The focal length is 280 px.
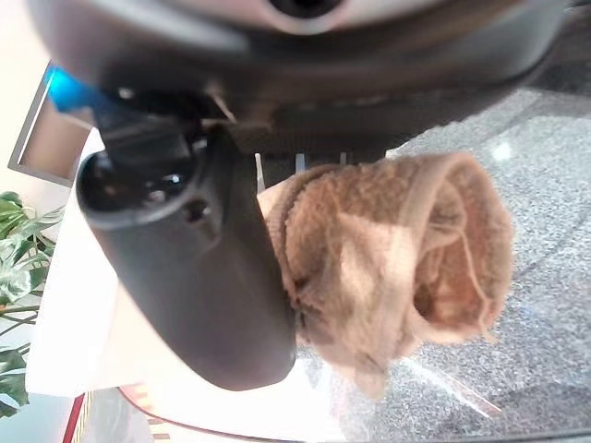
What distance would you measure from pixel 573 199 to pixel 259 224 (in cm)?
48.3

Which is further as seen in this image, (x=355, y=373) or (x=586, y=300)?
(x=586, y=300)

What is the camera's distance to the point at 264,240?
0.221 ft

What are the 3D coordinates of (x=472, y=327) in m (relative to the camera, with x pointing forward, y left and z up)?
(0.079, -0.051, -0.027)

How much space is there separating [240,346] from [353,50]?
2.70 inches

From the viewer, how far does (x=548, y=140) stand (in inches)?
15.75

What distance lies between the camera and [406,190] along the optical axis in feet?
0.216

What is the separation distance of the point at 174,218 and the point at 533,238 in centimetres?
48.2

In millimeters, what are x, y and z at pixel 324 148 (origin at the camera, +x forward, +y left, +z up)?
(65, -7, 19)

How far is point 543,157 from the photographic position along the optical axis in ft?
1.310

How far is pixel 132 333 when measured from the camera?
0.566ft

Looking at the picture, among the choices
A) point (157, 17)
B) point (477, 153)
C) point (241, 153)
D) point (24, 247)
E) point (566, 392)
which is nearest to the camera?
point (157, 17)

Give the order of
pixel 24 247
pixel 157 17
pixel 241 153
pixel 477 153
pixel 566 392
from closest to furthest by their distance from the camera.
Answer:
pixel 157 17
pixel 241 153
pixel 566 392
pixel 477 153
pixel 24 247

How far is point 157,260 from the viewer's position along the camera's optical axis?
0.172ft

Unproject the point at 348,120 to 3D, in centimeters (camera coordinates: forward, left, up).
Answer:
(5.6, -1.1, 2.2)

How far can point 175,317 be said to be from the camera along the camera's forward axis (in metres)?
0.063

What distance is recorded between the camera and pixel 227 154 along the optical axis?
5.7cm

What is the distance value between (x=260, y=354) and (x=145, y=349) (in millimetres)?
134

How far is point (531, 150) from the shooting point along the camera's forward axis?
1.349 ft

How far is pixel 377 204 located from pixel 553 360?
43.6 centimetres

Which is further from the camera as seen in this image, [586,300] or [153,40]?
[586,300]

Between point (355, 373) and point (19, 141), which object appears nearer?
point (355, 373)

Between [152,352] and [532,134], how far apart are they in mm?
550
